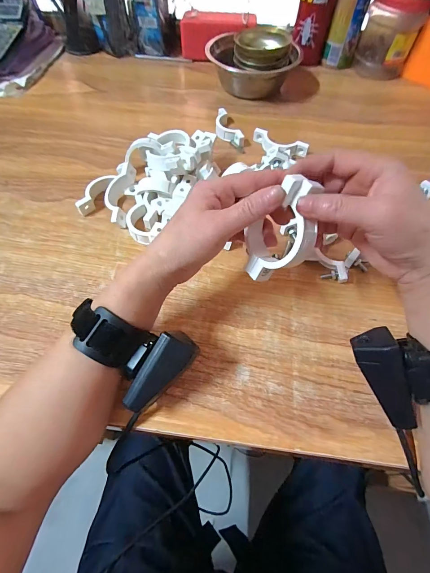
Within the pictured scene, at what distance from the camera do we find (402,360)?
20.7 centimetres

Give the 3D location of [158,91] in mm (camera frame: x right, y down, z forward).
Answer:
(-111, -382, 589)

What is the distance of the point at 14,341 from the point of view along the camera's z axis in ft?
1.00

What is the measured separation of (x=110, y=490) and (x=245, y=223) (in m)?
0.47

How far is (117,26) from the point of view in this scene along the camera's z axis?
1.973ft

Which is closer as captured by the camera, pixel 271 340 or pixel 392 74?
pixel 271 340

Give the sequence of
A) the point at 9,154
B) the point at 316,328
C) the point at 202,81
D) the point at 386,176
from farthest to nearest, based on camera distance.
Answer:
1. the point at 202,81
2. the point at 9,154
3. the point at 316,328
4. the point at 386,176

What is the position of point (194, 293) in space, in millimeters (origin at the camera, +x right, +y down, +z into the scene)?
(-23, 7, 336)

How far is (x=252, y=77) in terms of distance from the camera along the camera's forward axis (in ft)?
1.72

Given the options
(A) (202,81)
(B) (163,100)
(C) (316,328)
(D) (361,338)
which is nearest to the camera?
(D) (361,338)

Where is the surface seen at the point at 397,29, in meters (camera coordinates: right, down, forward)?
(0.356, -0.502, 0.587)

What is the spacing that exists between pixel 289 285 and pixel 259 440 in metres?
0.17

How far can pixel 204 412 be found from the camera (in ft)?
0.89

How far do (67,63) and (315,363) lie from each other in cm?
75.3

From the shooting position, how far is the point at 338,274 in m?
0.33

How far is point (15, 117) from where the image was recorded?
526 mm

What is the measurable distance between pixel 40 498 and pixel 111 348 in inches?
4.78

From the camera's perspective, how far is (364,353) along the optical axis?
0.709 feet

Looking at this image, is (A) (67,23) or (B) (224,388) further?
(A) (67,23)

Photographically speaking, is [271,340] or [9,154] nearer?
[271,340]

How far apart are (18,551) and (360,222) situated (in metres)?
0.32

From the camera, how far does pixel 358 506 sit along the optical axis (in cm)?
44.9

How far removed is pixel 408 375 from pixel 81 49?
0.85 metres
